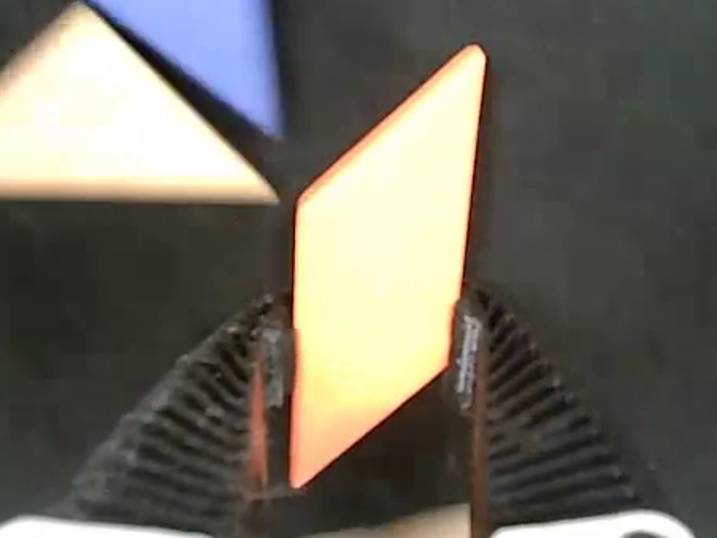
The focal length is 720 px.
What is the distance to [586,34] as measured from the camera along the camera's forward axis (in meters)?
0.110

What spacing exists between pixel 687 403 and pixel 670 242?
3.6 centimetres

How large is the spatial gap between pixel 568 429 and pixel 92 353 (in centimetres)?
8.1

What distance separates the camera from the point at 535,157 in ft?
0.387

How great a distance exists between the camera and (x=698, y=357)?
5.39 inches

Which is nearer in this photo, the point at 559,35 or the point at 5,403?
the point at 559,35

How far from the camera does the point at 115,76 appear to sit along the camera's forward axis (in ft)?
0.359

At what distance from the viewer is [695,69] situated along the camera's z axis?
0.114 meters

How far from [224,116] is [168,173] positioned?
13 mm

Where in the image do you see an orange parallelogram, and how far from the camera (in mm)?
(383, 227), 114 mm

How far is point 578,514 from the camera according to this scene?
3.34 inches

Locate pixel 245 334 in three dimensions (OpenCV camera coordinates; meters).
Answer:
(-0.017, 0.010, 0.114)

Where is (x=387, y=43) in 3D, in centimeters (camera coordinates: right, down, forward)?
(0.4, -3.5, 10.9)

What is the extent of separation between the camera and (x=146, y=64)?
10.8 centimetres

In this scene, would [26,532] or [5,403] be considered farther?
[5,403]

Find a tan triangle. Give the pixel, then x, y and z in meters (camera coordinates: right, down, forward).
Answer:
(81, 138), at (-0.043, -0.020, 0.114)

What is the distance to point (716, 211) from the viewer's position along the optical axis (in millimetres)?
125

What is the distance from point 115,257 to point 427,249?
51mm
